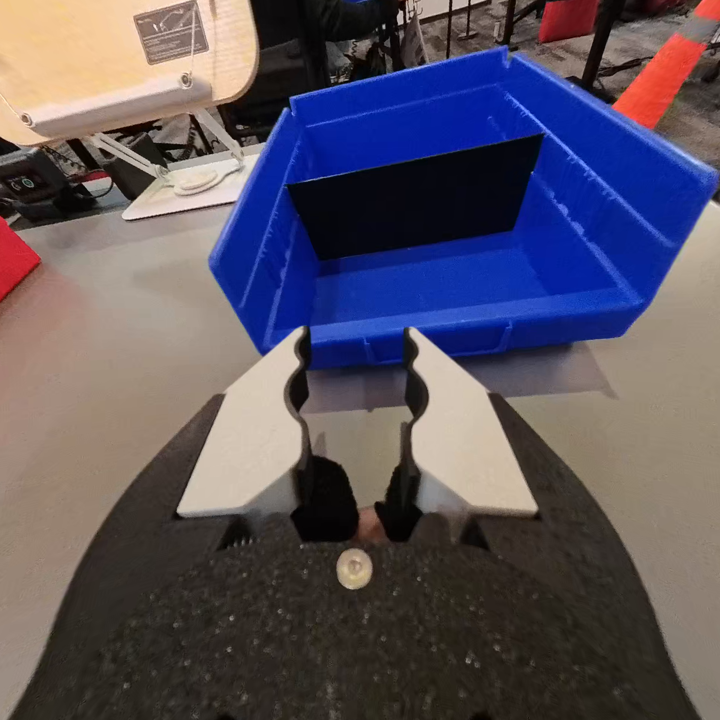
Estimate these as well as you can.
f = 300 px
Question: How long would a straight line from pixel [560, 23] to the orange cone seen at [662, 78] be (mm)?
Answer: 2719 millimeters

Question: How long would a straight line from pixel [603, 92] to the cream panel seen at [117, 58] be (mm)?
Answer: 2862 millimeters

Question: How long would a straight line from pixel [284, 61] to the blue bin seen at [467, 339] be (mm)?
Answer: 1830 millimeters

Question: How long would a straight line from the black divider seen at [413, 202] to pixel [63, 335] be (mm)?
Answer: 371 millimeters

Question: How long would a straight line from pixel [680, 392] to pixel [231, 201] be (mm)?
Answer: 513 millimeters

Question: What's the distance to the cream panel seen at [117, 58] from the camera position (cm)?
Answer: 32.5 centimeters

